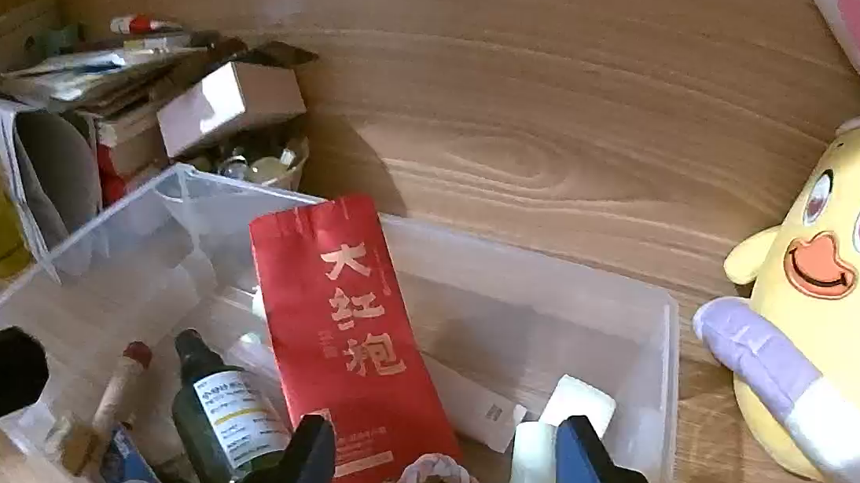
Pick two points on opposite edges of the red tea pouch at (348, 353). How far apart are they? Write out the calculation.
Real span ≈ 5.4 cm
Opposite edges: (279, 376), (413, 333)
Span in the image = √((413 - 279)² + (376 - 333)²) = 141 px
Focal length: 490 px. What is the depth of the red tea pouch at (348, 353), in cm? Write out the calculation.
Depth = focal length · real span / span in the image = 490 · 5.4 / 141 = 18.8 cm
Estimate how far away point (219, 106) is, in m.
0.247
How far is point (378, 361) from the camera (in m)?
0.180
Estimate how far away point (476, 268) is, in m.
0.201
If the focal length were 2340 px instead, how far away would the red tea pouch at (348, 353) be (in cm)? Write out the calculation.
Depth = focal length · real span / span in the image = 2340 · 5.4 / 141 = 89.6 cm
